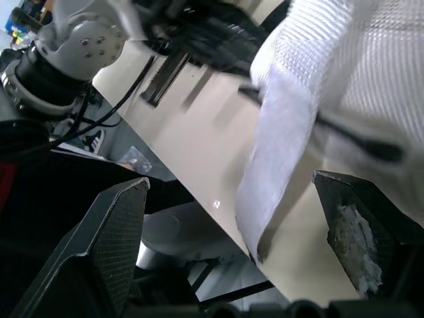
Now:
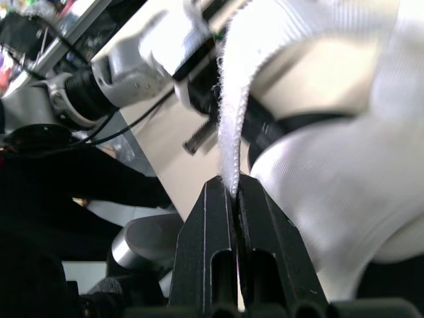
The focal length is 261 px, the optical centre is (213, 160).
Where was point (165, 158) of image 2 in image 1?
[159, 130]
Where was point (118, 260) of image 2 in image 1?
[138, 263]
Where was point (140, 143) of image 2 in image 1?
[132, 125]
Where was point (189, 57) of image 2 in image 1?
out of view
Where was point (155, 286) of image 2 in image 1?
[183, 284]
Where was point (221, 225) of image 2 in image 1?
on the gripper
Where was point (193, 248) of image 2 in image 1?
on the gripper
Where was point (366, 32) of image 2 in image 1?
out of view
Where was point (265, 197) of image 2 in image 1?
on the gripper
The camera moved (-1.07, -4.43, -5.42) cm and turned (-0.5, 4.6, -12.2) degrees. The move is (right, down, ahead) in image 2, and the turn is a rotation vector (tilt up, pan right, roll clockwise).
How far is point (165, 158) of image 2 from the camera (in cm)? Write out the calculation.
In image 1: (159, 130)
Lens distortion: small
Without the rotation = (159, 130) rotated by (0.5, -4.6, 12.2) degrees = (145, 114)
Disparity in y = 114 - 158 = -44 px
Pixels from centre = 114 - 160 = -46 px
Depth = (focal length × move down - pixels from centre × move ahead) / disparity = (261 × (-4.43) - (-46) × (-5.42)) / (-44) = (-1156.23 - 249.32) / (-44) = -1405.55 / (-44) = 31.9 cm
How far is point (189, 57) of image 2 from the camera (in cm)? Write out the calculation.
In image 1: out of view, so can't triangulate
Estimated depth ≈ 17.7 cm
